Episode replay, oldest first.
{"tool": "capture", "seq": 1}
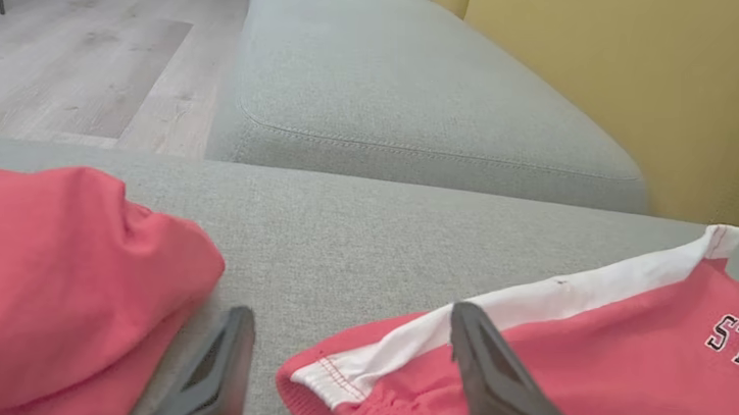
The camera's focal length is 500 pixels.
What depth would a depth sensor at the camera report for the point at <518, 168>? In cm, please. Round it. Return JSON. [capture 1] {"answer_cm": 60}
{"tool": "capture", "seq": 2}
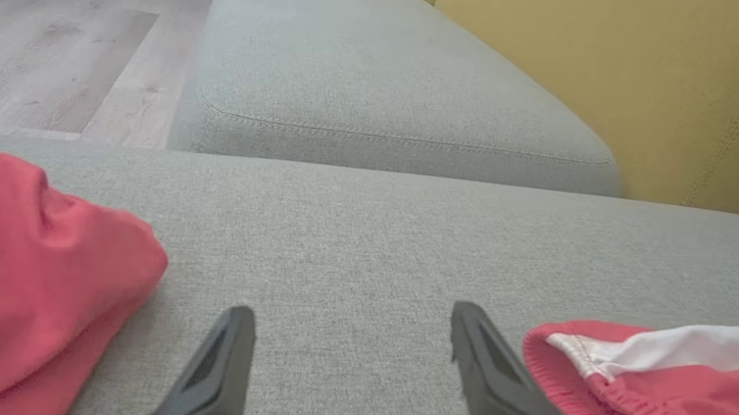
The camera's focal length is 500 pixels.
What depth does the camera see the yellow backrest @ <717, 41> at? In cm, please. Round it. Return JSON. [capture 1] {"answer_cm": 66}
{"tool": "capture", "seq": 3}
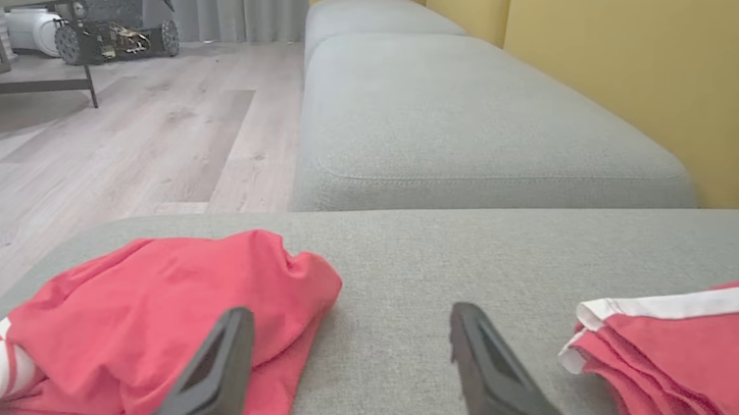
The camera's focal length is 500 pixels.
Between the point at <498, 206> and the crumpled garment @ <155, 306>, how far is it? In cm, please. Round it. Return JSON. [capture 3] {"answer_cm": 51}
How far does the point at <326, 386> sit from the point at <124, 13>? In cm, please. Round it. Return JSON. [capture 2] {"answer_cm": 228}
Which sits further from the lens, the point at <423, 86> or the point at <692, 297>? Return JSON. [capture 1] {"answer": "point at <423, 86>"}
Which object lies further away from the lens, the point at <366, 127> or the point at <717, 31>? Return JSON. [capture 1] {"answer": "point at <717, 31>"}
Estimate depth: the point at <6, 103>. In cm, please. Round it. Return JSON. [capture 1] {"answer_cm": 120}
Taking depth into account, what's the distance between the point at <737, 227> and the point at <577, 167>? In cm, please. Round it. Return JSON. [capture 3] {"answer_cm": 25}
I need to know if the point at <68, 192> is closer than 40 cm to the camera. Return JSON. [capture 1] {"answer": true}
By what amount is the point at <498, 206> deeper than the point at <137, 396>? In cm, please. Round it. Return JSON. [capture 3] {"answer_cm": 45}
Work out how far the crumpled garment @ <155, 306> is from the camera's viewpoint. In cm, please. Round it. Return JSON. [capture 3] {"answer_cm": 25}
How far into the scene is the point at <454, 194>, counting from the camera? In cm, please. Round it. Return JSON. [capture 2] {"answer_cm": 37}
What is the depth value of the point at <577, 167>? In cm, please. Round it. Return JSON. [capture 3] {"answer_cm": 69}
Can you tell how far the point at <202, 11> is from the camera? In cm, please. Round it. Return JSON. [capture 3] {"answer_cm": 356}
